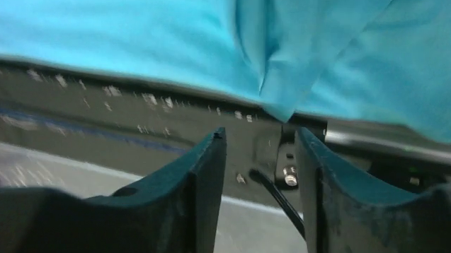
> What side-to-side motion aligns the claw with the turquoise cloth at pixel <170, 6>?
left by 2.1 in
> how much further does the gripper need to advance to be level with the turquoise cloth at pixel <170, 6>
3.0 in
